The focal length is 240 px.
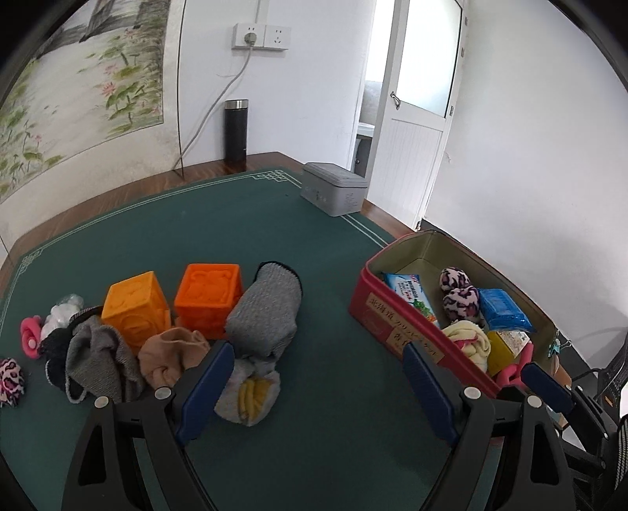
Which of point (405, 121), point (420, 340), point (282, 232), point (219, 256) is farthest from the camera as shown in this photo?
point (405, 121)

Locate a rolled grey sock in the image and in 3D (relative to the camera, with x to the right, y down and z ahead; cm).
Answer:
(267, 311), at (-3.7, 2.5, 17.5)

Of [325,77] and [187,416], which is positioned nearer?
[187,416]

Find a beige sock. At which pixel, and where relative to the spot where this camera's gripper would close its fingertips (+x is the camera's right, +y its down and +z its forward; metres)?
[173, 354], offset (-0.089, 0.013, -0.006)

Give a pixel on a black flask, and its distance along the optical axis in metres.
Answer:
[236, 134], 0.579 metres

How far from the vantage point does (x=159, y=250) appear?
302 mm

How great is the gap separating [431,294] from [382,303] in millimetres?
121

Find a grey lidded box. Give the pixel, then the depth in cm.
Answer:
[334,193], 39.0 cm

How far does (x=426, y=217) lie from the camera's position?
1.637m

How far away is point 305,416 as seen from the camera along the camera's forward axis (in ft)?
0.575

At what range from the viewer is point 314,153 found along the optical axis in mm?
835

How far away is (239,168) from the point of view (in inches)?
22.97

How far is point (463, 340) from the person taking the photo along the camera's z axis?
0.609 feet

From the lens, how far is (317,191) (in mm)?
423

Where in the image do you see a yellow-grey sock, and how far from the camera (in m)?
(251, 389), 0.150 m

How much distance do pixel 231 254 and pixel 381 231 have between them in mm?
250

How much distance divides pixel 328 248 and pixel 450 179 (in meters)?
1.474

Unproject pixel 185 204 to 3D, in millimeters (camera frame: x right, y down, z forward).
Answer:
(-259, -140, 406)

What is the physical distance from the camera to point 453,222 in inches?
57.83

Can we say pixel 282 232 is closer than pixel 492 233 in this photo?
Yes

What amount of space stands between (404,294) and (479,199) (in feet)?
4.819

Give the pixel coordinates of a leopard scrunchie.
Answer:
(10,381)

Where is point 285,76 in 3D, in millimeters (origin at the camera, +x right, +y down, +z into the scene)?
(-102, -636, 565)
